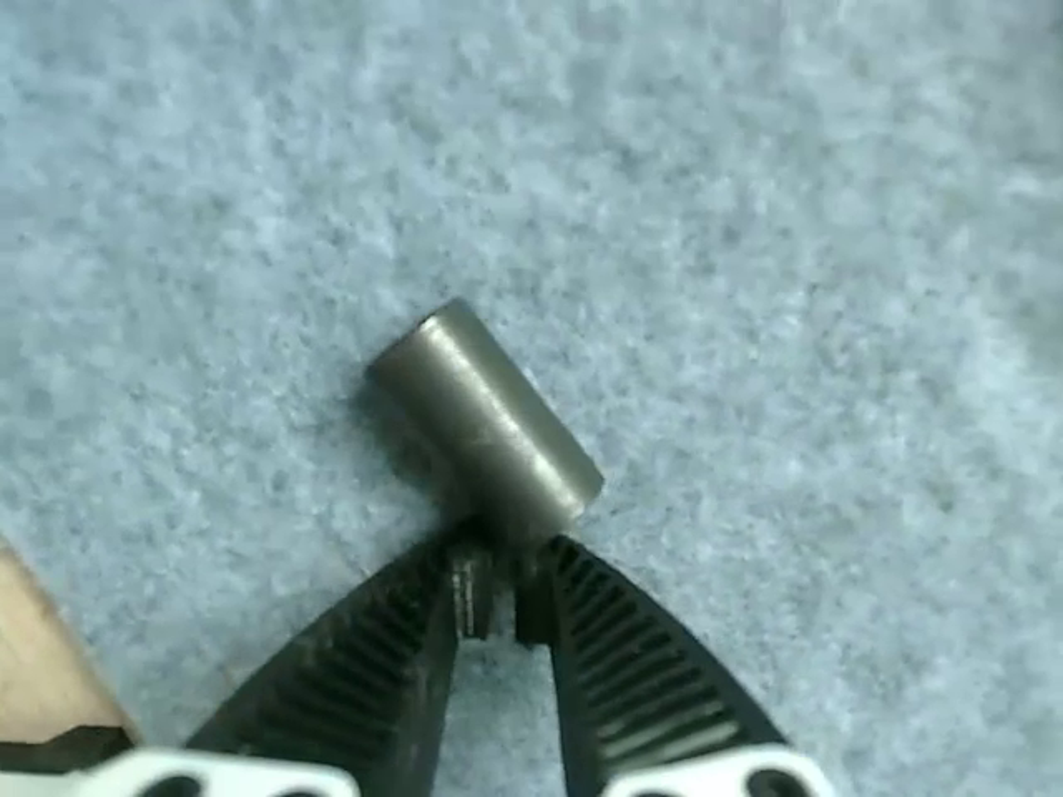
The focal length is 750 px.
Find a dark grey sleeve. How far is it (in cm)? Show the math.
Location: (482, 424)
Endpoints: (410, 331), (569, 525)
Span in the image = √((569 − 410)² + (525 − 331)²) = 251 px
Real span ≈ 3.4 cm
Depth = focal length × real span ÷ span in the image = 750 × 3.4 ÷ 251 = 10.2 cm
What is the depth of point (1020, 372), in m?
0.113
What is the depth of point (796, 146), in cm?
10.7
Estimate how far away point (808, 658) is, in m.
0.122
